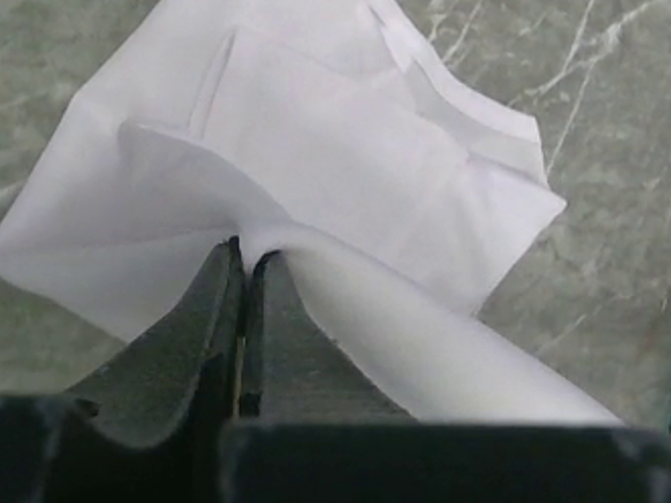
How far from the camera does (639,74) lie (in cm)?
49.1

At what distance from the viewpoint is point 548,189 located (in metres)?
0.431

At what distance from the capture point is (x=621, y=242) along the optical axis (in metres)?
0.505

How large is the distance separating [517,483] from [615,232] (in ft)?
1.622

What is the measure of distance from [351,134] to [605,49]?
19.7 cm

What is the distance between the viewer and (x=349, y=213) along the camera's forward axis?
0.368 metres

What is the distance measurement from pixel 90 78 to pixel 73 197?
4.6 centimetres

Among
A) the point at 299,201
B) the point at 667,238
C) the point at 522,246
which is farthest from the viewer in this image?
the point at 667,238

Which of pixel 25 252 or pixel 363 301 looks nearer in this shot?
pixel 363 301

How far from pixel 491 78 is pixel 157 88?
190mm

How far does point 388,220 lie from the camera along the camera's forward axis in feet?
1.245

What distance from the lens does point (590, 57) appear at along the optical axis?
1.514 ft

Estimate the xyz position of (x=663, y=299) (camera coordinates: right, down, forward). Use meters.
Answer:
(0.217, 0.030, 0.543)

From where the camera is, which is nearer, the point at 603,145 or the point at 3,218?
the point at 3,218

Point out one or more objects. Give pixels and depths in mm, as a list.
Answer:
- cloth (307, 136): 349 mm

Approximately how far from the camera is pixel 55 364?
305 millimetres

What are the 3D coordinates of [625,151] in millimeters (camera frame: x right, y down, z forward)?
(178, -62, 494)

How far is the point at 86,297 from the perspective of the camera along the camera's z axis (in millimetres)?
303
